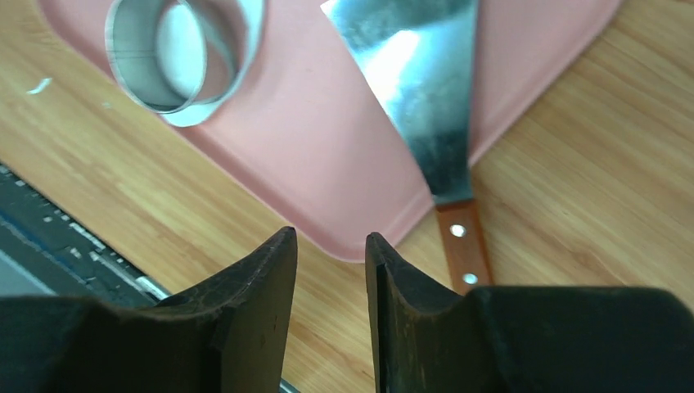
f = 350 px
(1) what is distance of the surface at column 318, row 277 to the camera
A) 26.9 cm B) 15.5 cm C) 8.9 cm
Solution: A
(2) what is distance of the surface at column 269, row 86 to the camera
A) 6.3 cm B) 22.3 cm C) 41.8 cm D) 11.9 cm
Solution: B
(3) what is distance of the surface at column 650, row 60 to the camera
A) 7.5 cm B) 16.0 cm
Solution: B
